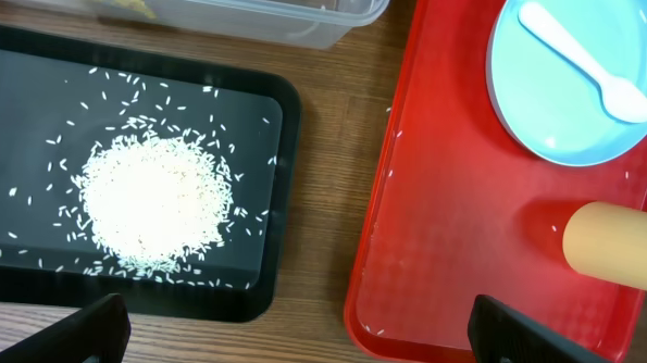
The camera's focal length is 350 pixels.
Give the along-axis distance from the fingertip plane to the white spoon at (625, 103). approximately 0.256 m
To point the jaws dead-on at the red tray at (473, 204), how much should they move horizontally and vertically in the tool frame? right: 0.159 m, down: 0.085 m
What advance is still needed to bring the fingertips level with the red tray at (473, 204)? approximately 0.215 m
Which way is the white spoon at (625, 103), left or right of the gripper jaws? right
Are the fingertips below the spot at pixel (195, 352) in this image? no
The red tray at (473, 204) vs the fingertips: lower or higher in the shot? higher
